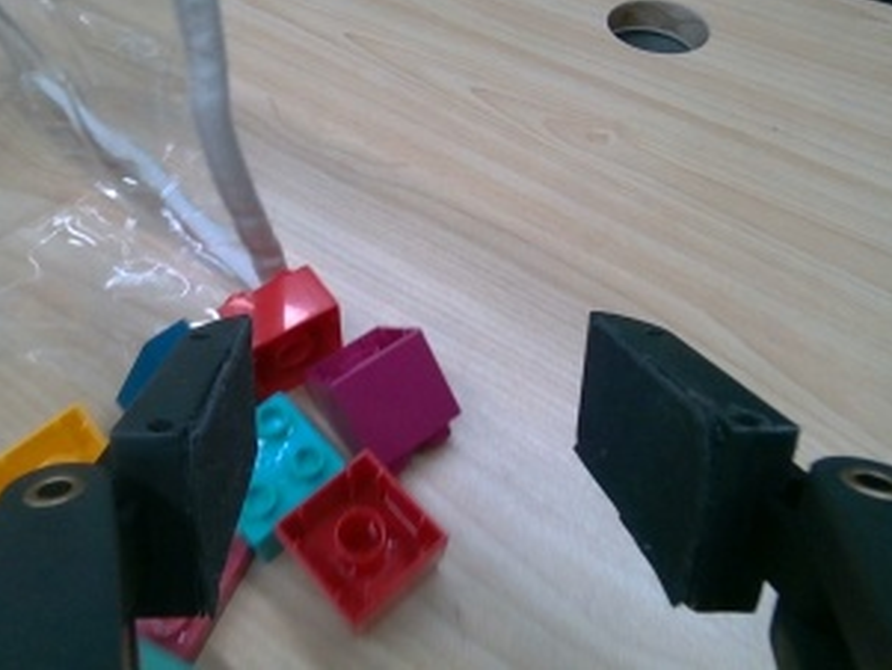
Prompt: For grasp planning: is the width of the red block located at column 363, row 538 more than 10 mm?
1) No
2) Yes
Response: 2

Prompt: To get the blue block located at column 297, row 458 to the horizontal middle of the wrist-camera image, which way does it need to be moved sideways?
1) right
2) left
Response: 1

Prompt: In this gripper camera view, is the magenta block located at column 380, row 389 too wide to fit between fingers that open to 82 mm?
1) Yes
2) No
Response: 2

